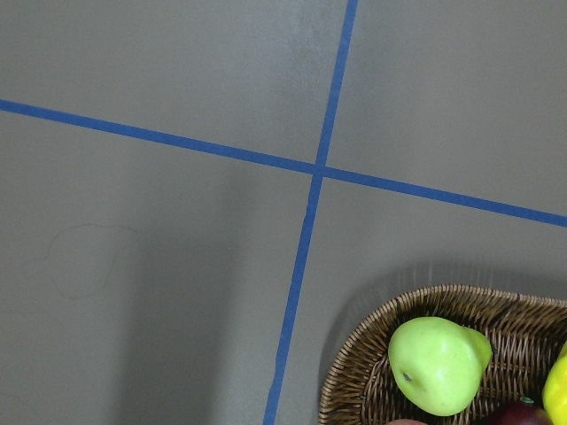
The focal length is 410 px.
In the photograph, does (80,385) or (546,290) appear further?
(546,290)

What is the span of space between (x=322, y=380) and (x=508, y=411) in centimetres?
16.1

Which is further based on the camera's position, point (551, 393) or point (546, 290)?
point (546, 290)

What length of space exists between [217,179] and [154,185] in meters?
0.060

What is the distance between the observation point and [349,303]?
38.4 centimetres

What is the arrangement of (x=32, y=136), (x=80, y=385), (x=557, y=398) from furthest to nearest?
1. (x=32, y=136)
2. (x=80, y=385)
3. (x=557, y=398)

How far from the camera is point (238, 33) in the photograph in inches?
16.14

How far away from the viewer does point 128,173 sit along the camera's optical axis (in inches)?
15.32

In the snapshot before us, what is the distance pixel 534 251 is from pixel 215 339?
31.7cm

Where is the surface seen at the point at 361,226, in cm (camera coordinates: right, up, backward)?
(7.4, -1.5, -39.2)

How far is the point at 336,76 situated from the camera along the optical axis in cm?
40.8

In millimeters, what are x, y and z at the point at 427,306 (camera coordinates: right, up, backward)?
(126, -84, -359)

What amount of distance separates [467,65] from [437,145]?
0.091 metres

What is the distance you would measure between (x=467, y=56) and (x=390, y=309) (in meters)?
0.269

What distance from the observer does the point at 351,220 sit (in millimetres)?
393

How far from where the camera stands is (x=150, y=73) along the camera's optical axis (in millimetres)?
401

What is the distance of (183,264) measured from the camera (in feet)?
1.252

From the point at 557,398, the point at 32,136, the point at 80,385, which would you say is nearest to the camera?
the point at 557,398

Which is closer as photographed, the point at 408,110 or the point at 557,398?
the point at 557,398

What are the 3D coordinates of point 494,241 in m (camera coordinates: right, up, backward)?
(0.205, -0.029, -0.396)

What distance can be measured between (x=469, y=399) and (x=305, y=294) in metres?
0.156

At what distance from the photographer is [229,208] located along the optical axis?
1.278ft

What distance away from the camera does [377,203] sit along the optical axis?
15.57 inches
